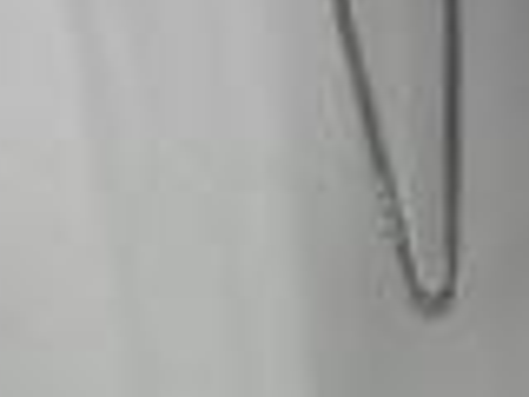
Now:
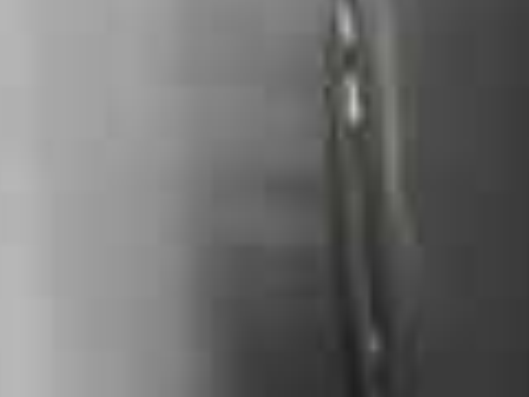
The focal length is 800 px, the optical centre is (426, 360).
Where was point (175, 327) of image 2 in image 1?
out of view
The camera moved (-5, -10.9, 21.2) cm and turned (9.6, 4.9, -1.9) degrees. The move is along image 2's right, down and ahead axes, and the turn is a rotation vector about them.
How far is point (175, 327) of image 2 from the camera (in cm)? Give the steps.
Match in image 1: out of view, so can't triangulate
Estimated depth ~ 15.5 cm
